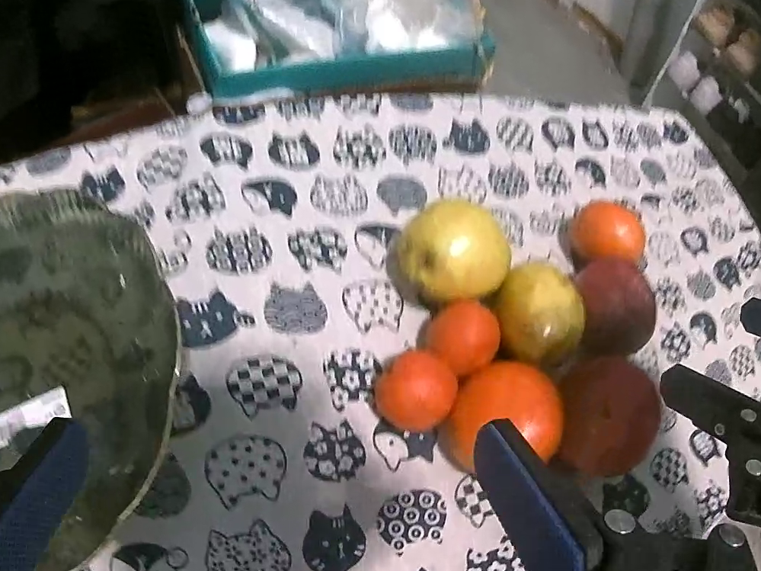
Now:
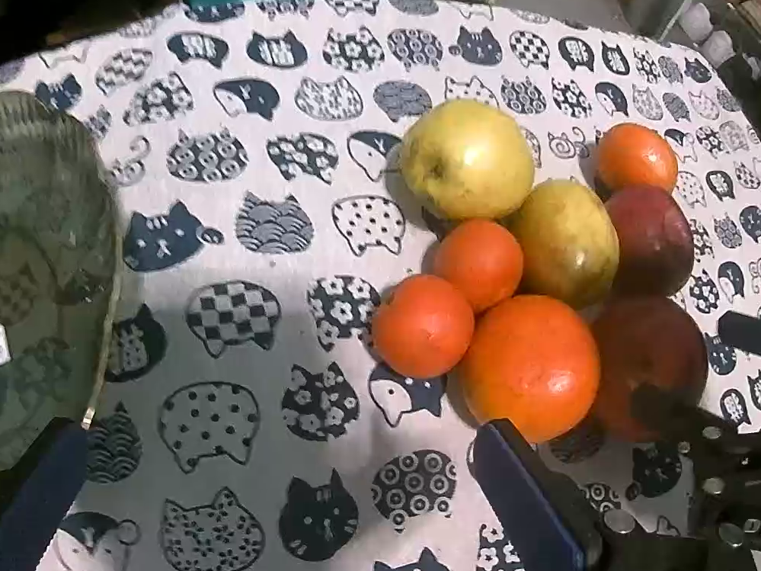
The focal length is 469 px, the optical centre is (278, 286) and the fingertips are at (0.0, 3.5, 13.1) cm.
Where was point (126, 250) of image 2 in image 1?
[174, 329]
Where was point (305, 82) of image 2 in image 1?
[318, 181]
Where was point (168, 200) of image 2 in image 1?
[208, 288]
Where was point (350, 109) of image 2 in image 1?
[356, 204]
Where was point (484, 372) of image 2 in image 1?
[465, 425]
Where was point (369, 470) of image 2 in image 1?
[374, 506]
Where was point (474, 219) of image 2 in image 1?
[459, 300]
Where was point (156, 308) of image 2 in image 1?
[201, 378]
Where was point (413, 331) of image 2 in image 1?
[408, 394]
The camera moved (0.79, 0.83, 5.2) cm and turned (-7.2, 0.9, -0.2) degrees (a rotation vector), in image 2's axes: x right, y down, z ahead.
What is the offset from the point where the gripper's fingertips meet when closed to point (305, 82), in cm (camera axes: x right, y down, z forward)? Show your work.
Match in image 1: (318, 181)
Lens distortion: too large to triangulate
Depth by eye: about 27.1 cm
Right of the camera: about 1.6 cm
Down from the camera: about -12.6 cm
From the fingertips = (right, down, depth) - fingertips = (1.6, -12.6, 27.1) - (0.0, 3.5, 13.1) = (1.6, -16.1, 14.0) cm
Between the fingers? no
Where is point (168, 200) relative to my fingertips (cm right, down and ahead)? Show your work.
Match in image 1: (208, 288)
Lens distortion: too large to triangulate
Depth by eye: about 22.1 cm
Right of the camera: about -5.3 cm
Down from the camera: about -4.2 cm
From the fingertips = (right, down, depth) - fingertips = (-5.3, -4.2, 22.1) - (0.0, 3.5, 13.1) = (-5.3, -7.7, 9.0) cm
Between the fingers? no
